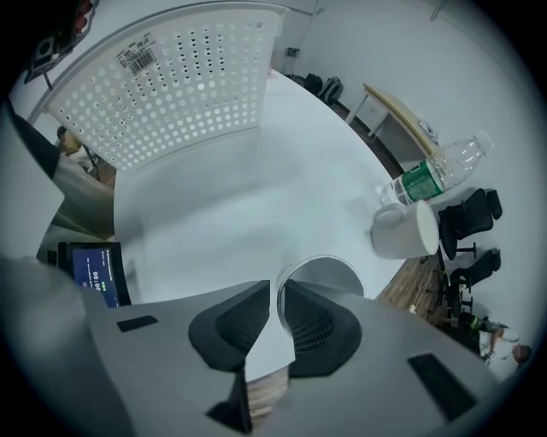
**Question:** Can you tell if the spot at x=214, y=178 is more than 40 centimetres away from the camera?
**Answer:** nope

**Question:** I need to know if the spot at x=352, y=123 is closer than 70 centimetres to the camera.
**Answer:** nope

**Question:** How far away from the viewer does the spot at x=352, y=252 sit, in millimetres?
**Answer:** 190

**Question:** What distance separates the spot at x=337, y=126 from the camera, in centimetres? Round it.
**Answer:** 28

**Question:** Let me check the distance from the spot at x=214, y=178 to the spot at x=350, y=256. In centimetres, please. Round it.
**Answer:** 25

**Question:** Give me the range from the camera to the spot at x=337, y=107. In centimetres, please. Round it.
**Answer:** 171

